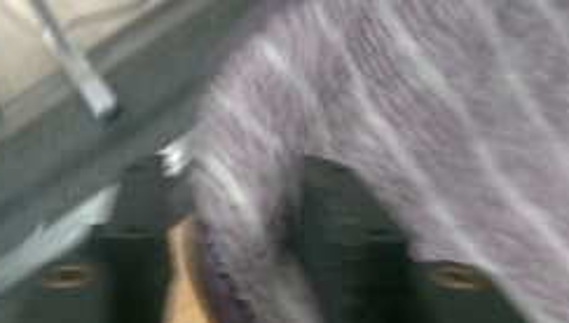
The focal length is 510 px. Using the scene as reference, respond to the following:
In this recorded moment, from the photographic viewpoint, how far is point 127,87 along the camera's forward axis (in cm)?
142.9

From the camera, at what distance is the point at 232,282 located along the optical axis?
0.309 feet

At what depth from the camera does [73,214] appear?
1.178 m

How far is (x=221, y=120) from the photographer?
109mm

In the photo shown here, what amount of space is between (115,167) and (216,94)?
121.3 cm

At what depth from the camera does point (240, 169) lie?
10.5 cm

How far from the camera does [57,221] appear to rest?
1.171 m

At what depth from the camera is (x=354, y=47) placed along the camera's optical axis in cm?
14.4

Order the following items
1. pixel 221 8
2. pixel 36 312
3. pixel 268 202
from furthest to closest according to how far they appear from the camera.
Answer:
pixel 221 8
pixel 268 202
pixel 36 312

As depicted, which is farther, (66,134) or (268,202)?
(66,134)

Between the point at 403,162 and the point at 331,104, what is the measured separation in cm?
3.0

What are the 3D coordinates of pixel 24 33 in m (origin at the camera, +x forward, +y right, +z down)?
(1.645, -0.880, -0.438)

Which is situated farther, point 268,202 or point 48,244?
point 48,244

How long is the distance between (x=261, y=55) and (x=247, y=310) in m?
0.060

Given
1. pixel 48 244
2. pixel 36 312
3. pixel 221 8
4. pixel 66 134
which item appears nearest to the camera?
pixel 36 312

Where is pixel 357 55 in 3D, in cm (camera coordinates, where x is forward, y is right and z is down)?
(14.5, 1.9, -2.8)

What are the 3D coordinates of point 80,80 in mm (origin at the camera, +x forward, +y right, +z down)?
(1415, -587, -235)

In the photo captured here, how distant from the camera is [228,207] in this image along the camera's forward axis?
0.101 m

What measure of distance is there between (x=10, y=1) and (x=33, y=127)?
69.4 centimetres

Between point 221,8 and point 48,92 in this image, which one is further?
point 221,8

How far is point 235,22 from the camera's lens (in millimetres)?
1547

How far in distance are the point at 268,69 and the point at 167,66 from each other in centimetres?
140.8

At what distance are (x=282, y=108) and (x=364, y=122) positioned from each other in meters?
0.033
